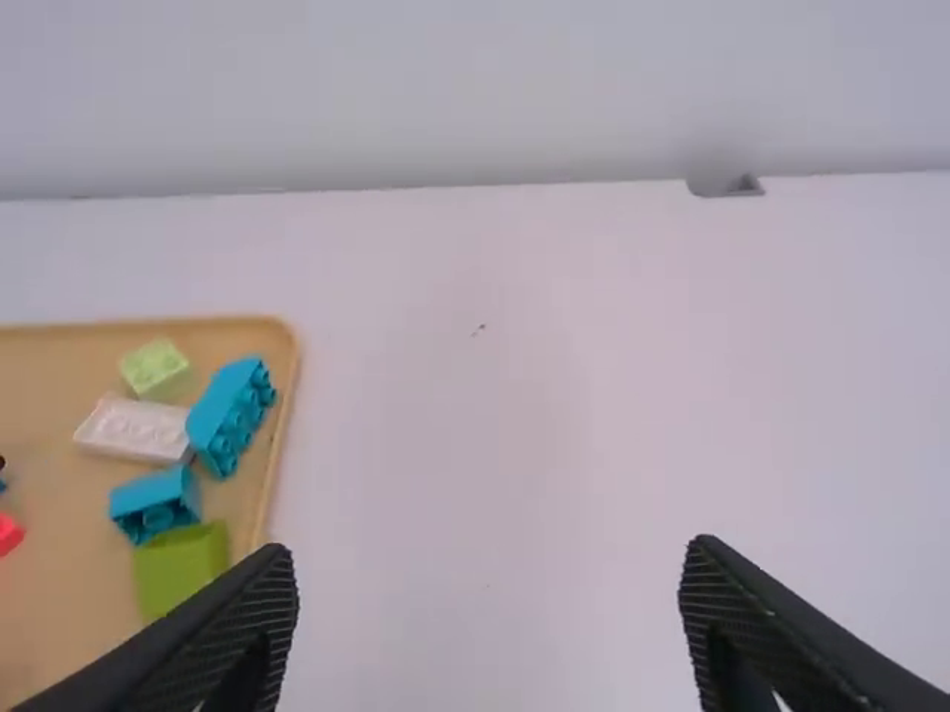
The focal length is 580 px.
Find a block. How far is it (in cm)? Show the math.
Pixel: (156, 503)
Edge pixels: (144, 476), (165, 530)
Size in pixels = sqrt((165 - 144)^2 + (530 - 476)^2) = 58 px
Physical size: about 2.8 cm
Depth = focal length * physical size / size in pixels = 580 * 2.8 / 58 = 28.0 cm
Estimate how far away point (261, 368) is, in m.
0.328
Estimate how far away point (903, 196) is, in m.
0.510
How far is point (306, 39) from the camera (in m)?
0.443
